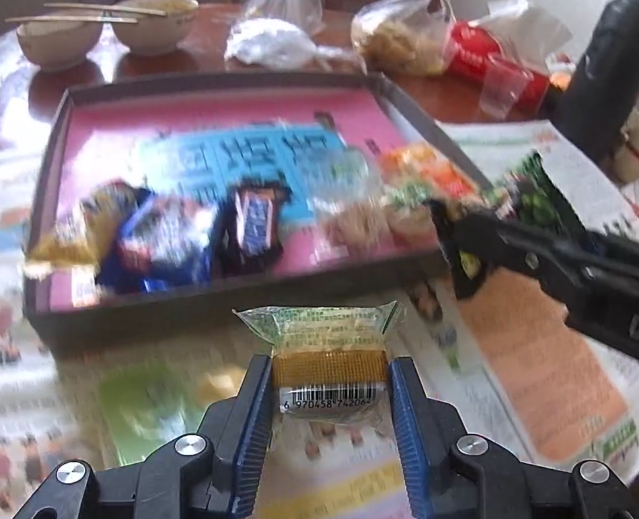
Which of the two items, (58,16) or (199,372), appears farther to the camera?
(58,16)

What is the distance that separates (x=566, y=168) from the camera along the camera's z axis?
420 millimetres

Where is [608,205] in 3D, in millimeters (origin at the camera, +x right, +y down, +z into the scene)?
(341, -66, 393)

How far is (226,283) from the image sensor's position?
0.179 metres

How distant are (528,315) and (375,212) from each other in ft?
0.444

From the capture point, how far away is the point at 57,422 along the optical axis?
15.2 centimetres

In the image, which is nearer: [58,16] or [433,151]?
[433,151]

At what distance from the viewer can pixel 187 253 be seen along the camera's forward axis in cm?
19.3

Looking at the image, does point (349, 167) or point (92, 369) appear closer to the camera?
point (92, 369)

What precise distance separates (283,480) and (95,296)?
0.131 meters

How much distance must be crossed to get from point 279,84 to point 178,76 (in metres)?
0.095

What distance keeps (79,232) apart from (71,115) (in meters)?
0.184

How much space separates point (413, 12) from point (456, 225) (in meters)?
0.458

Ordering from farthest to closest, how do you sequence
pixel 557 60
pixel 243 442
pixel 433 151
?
1. pixel 557 60
2. pixel 433 151
3. pixel 243 442

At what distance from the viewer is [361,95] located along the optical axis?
37.7 cm

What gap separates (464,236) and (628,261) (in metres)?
0.086

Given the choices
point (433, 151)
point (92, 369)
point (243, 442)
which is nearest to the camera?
point (243, 442)

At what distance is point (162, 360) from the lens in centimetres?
18.8

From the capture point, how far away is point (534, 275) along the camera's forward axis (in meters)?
0.134

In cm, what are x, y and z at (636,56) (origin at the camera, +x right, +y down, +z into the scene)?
(40.1, -26.3, 35.5)

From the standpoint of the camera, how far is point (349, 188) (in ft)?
0.741

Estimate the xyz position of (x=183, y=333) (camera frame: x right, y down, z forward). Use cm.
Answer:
(-6.9, 3.8, 19.8)

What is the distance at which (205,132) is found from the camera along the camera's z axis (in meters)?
0.305
